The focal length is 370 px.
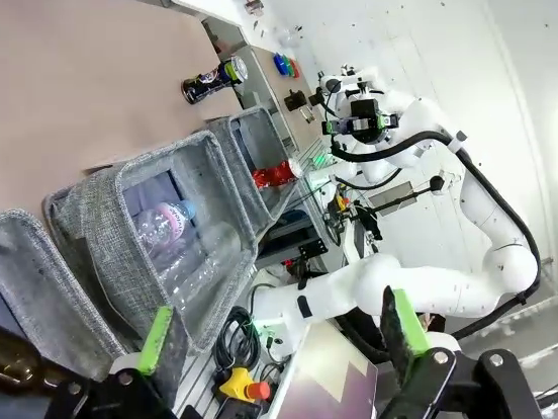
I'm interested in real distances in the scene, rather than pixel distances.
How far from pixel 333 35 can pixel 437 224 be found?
2077 millimetres

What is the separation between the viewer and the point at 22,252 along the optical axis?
0.266 meters

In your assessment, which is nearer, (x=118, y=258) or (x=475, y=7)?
(x=118, y=258)

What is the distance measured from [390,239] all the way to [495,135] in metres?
1.484

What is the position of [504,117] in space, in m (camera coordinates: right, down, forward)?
(2.095, -0.839, 2.882)

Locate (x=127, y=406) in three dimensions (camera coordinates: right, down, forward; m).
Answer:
(-0.043, 0.056, 0.088)

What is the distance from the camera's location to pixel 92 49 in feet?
1.603

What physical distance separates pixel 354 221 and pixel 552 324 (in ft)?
7.412

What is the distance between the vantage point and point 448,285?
72.8cm

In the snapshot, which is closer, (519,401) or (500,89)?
(519,401)

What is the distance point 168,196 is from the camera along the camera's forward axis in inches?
21.52

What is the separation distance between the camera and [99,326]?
27.8 cm

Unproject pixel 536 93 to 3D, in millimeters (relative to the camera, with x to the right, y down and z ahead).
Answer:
(2174, -966, 2450)

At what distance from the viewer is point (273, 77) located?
6.220 ft

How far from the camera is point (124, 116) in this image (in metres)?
0.522

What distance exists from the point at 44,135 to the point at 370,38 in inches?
128.23

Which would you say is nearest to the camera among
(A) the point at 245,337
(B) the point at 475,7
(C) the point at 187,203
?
(C) the point at 187,203

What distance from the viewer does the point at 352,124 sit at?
74.0cm

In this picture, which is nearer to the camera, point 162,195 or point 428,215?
point 162,195

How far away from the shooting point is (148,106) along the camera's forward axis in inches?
23.15

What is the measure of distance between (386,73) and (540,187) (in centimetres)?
189.6

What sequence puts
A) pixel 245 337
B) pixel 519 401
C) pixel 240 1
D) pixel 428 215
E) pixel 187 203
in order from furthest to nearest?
pixel 428 215
pixel 240 1
pixel 245 337
pixel 187 203
pixel 519 401

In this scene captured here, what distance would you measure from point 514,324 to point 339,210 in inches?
88.46
